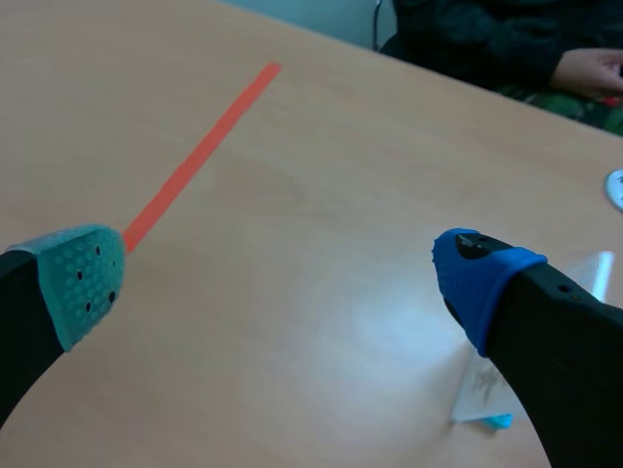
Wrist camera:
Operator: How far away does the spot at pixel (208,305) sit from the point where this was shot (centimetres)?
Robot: 35.4 cm.
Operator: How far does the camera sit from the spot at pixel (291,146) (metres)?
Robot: 0.461 m.
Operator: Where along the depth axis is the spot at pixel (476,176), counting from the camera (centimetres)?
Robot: 46.2 cm.
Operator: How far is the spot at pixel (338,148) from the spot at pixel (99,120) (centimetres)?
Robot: 28.1 cm.
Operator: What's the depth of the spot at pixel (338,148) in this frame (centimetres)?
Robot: 46.6 cm.
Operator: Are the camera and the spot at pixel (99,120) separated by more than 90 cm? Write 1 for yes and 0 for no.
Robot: 0
